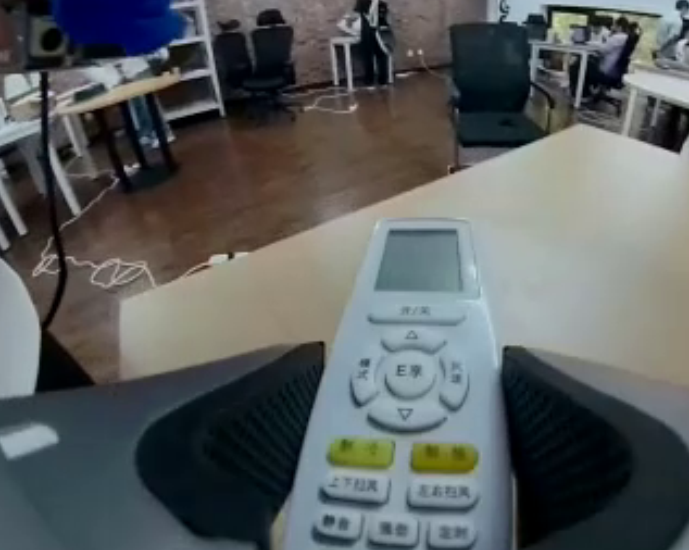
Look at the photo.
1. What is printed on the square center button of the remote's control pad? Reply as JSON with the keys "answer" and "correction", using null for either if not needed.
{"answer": "E享", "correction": "The center button is round, not square."}
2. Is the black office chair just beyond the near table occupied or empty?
Empty
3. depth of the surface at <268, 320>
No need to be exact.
31 centimetres
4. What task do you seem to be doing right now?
Gripping or moving a handheld object
